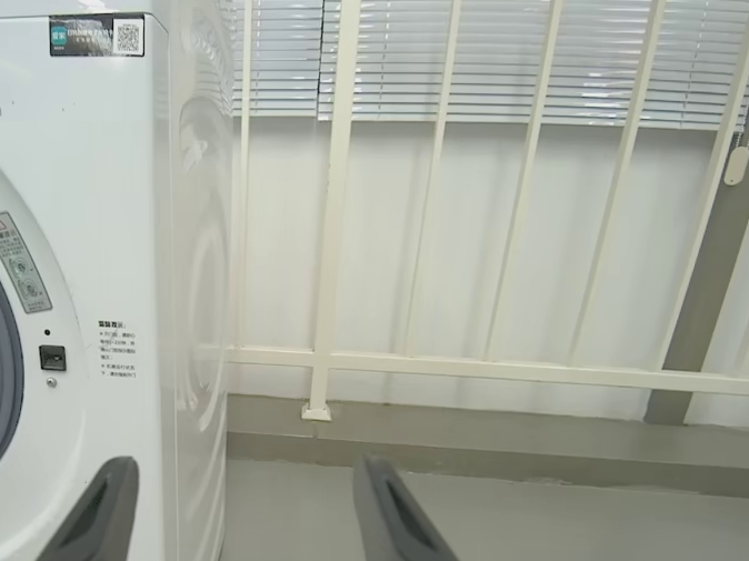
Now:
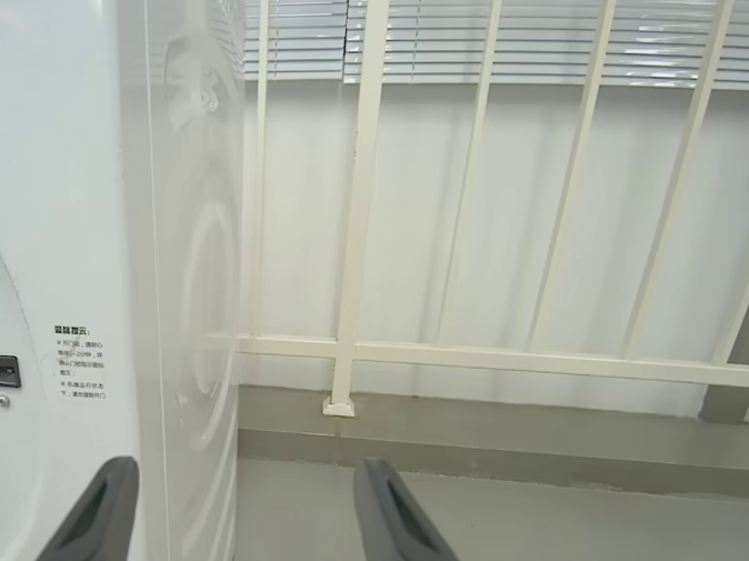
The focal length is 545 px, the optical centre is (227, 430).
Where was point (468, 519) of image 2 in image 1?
[434, 509]
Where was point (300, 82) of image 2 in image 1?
[278, 119]
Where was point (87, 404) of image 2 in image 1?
[121, 382]
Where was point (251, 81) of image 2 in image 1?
[236, 117]
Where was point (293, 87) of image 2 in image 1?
[273, 122]
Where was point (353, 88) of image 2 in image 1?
[326, 124]
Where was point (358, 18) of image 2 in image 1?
[330, 63]
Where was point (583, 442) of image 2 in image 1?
[538, 441]
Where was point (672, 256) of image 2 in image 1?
[612, 273]
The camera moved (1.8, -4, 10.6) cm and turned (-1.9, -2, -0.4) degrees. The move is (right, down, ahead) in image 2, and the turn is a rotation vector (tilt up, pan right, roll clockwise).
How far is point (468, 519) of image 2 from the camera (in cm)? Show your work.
In image 1: (434, 509)
Lens distortion: small
With the camera's turn undone = (434, 509) rotated by (1.9, 2, 0.4) degrees = (455, 493)
Disparity in y = 493 − 519 = -26 px
Pixels from centre = 493 − 430 = 63 px
Depth = (focal length × move down − pixels from centre × move ahead) ÷ disparity = (545 × (-4) − 63 × 10.6) ÷ (-26) = (-2180 − 667.8) ÷ (-26) = -2847.8 ÷ (-26) = 109.5 cm
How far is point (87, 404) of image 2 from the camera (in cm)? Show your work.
In image 1: (121, 382)
Lens distortion: small
With the camera's turn undone = (121, 382) rotated by (1.9, 2, 0.4) degrees = (141, 363)
Disparity in x = 141 − 87 = 54 px
Pixels from centre = 141 − 227 = -86 px
Depth = (focal length × move right − pixels from centre × move ahead) ÷ disparity = (545 × 1.8 − (-86) × 10.6) ÷ 54 = (981 − (-911.6)) ÷ 54 = 1892.6 ÷ 54 = 35.0 cm
